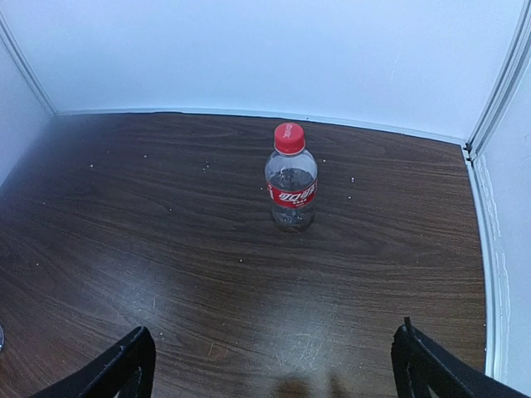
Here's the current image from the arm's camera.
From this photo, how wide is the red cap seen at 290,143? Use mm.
29 mm
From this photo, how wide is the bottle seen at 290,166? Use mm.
58 mm
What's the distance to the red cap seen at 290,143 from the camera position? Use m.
0.275 m
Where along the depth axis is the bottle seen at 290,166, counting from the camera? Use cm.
30.0 cm
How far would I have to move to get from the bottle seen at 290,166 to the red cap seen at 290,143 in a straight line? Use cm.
3.3 cm
